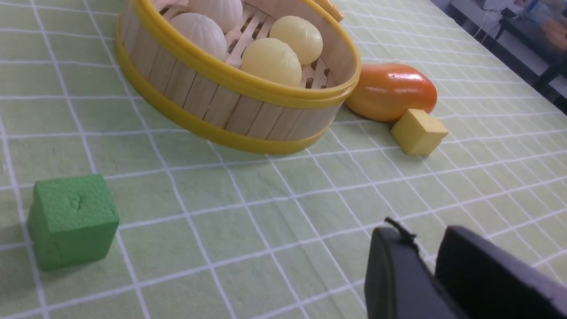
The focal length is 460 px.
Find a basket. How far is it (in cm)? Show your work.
Location: (258, 116)
Edges: (127, 2), (338, 107)
Apparent span = √((338 − 127)² + (107 − 2)²) = 236 px
Physical span ≈ 19.1 cm
Depth = focal length × physical span / apparent span = 460 × 19.1 / 236 = 37.2 cm
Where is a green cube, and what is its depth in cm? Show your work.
Location: (72, 214)
Edges: (29, 228), (116, 210)
Apparent span = √((116 − 29)² + (228 − 210)²) = 89 px
Physical span ≈ 4.7 cm
Depth = focal length × physical span / apparent span = 460 × 4.7 / 89 = 24.3 cm
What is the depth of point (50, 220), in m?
0.22
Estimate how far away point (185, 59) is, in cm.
33.3
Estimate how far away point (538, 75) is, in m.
1.04
